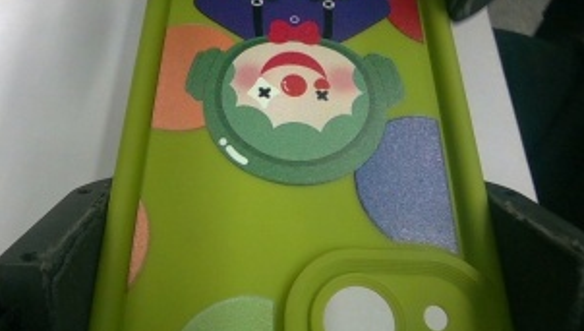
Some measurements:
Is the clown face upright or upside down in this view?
The clown face is upside down in this view.
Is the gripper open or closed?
The gripper is open, with its two fingers apart on either side.
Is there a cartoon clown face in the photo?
Yes, there is.
Can you tell if the surface at x=453, y=2 is closer to the camera than the case near x=267, y=223? Format: JSON
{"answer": false}
What's the depth of the surface at x=420, y=51 in this frame in cm? Format: JSON
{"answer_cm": 9.3}
Depth of the surface at x=360, y=308 from the viewer in cm? Format: JSON
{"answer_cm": 6.8}
